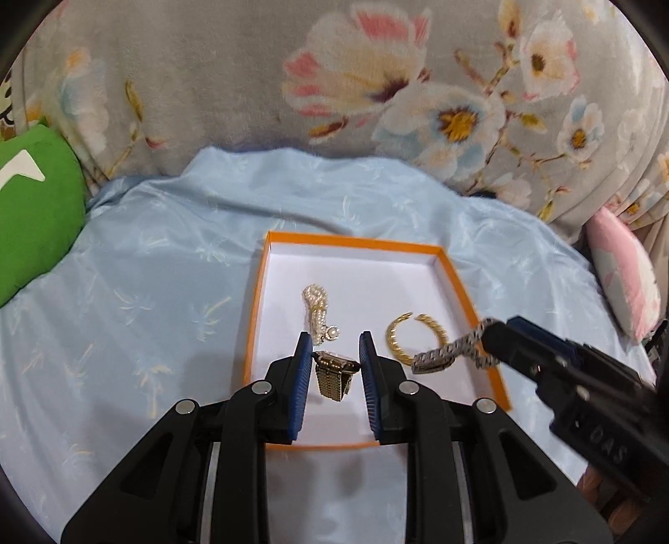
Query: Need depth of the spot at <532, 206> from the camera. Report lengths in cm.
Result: Close to 43.8 cm.
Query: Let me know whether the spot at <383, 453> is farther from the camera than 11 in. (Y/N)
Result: N
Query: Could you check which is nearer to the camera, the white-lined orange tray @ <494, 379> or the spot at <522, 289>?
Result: The white-lined orange tray @ <494, 379> is nearer.
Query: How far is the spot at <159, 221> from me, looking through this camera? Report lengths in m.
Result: 0.266 m, roughly.
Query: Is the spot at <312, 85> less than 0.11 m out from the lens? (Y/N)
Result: N
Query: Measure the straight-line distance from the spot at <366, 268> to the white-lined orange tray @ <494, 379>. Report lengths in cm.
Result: approx 17.7 cm
